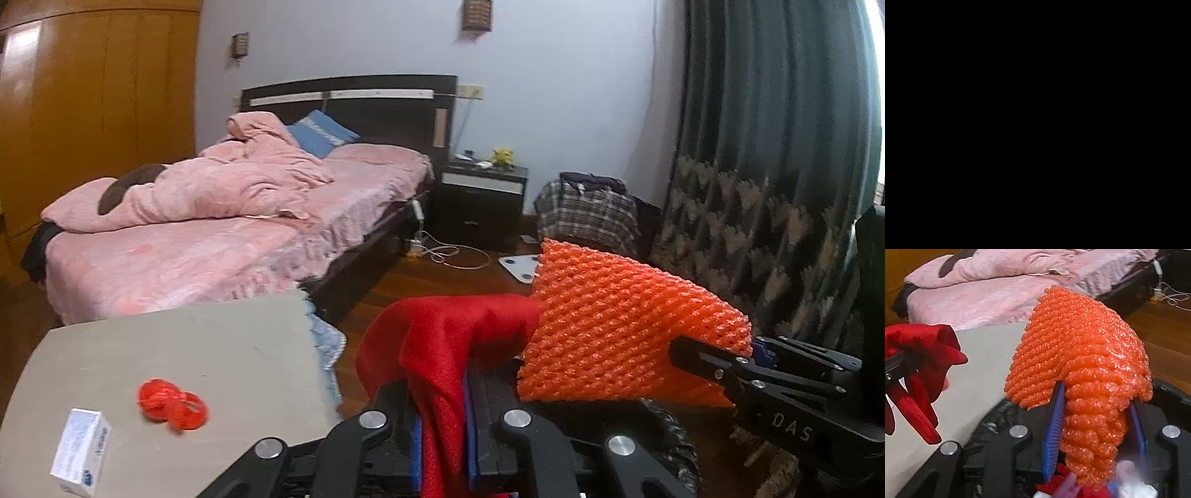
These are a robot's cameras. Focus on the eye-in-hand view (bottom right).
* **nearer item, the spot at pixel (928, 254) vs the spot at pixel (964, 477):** the spot at pixel (964, 477)
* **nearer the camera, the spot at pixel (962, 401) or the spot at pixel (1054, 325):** the spot at pixel (1054, 325)
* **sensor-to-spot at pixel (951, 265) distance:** 140 cm
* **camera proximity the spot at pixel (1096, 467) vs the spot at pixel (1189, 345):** the spot at pixel (1096, 467)
